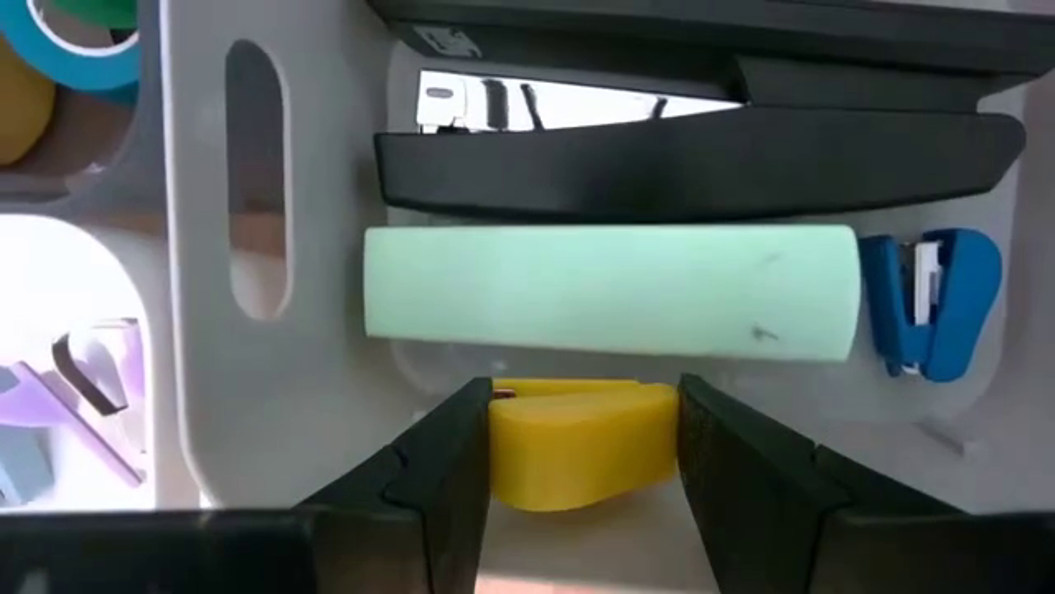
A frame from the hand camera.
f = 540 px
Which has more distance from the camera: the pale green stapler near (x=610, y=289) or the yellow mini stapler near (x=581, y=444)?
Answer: the pale green stapler
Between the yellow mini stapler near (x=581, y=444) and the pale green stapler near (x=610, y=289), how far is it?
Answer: 4.0 centimetres
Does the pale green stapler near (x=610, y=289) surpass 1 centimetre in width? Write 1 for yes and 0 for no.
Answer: 1
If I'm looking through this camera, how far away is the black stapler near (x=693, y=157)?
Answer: 12.8 centimetres
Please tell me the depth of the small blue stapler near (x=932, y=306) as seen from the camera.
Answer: 13.5 centimetres
